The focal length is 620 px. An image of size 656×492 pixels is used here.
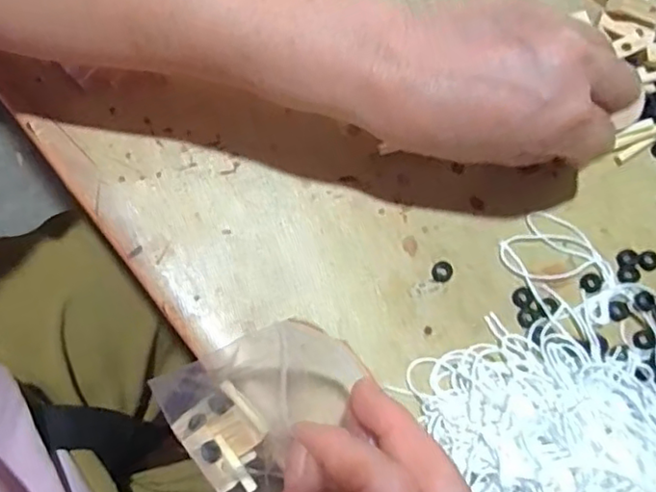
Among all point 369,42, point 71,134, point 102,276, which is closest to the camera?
point 369,42

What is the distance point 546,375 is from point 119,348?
0.280 meters

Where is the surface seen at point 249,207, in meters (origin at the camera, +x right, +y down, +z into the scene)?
(-0.041, -0.020, 0.316)

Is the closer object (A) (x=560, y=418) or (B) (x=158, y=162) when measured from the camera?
(A) (x=560, y=418)

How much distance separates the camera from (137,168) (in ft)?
1.029

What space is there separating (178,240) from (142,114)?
0.075 m

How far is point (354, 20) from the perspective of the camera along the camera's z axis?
25.1cm

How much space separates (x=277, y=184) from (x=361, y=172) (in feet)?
0.148

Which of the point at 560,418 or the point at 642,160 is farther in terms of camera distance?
the point at 642,160

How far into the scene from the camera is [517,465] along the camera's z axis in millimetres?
280

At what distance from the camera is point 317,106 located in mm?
261

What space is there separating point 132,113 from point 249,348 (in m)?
0.142

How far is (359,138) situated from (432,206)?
0.174 ft

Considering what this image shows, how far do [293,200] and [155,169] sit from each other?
74 mm

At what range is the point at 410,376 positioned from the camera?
0.997 feet

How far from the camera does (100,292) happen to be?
0.420 meters

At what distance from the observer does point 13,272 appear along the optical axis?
0.420 m

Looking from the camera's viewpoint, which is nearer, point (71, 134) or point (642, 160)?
point (71, 134)

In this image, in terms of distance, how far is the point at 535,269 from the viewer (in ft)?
1.063

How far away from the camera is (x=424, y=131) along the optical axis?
263 millimetres

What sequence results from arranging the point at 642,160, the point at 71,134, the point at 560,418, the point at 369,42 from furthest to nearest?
1. the point at 642,160
2. the point at 71,134
3. the point at 560,418
4. the point at 369,42

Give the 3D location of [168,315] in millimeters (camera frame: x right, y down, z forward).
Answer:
(-79, 34, 297)

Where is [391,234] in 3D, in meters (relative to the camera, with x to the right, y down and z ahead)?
(0.032, -0.006, 0.323)
